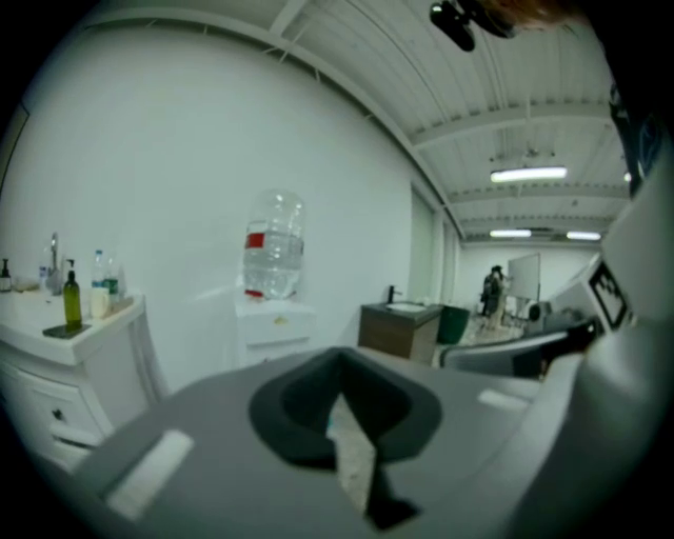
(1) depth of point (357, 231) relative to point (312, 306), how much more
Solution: 270 mm more distance.
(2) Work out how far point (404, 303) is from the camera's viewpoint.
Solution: About 1548 mm.
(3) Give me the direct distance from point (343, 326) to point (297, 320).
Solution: They're about 691 mm apart.
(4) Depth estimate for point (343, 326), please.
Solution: Depth: 1171 mm.
